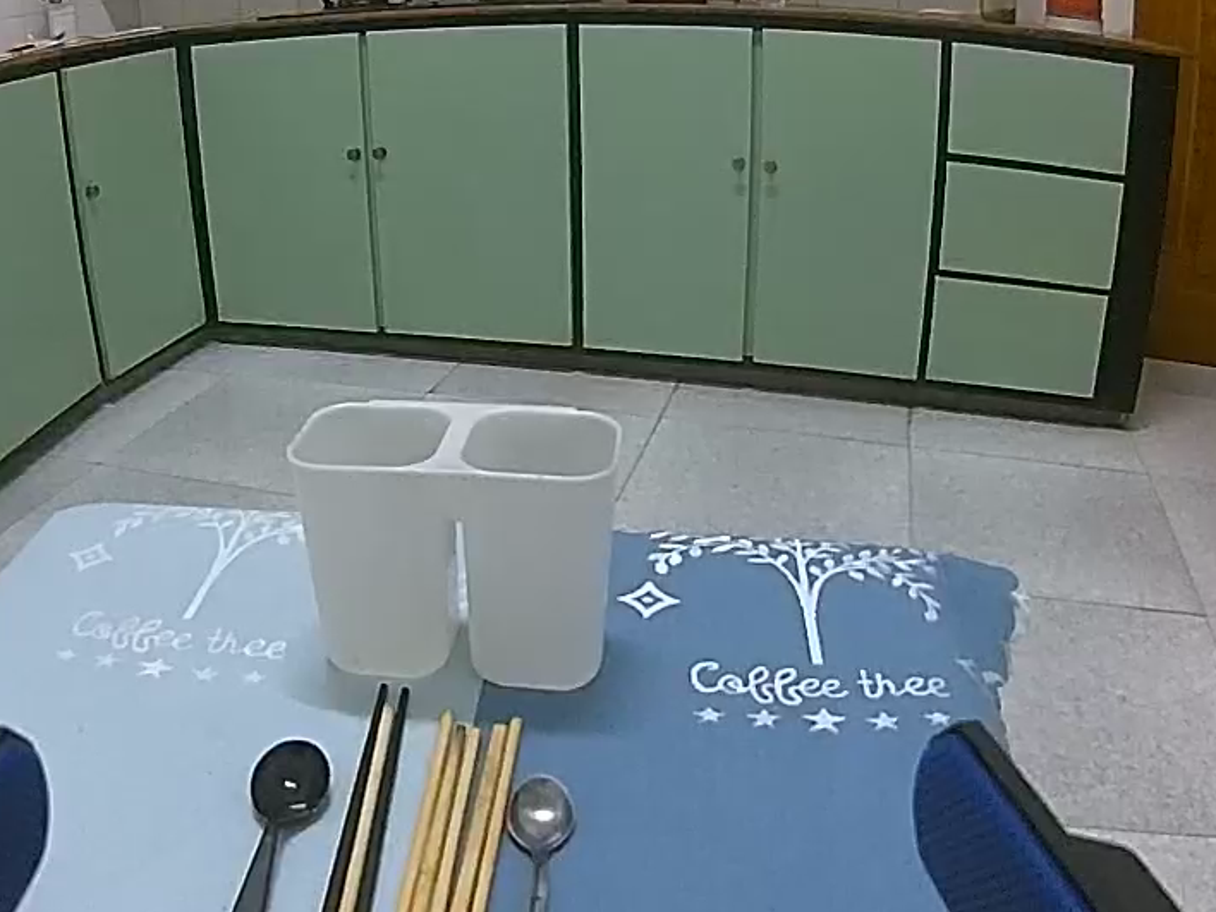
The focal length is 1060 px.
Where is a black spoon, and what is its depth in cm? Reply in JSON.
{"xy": [292, 775], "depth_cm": 44.6}
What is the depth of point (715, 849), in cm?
40.8
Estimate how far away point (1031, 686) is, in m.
1.224
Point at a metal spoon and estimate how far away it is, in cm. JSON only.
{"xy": [541, 813], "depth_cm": 42.7}
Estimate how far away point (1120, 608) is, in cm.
135.1
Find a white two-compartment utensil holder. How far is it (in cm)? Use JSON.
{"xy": [397, 480], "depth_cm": 46.8}
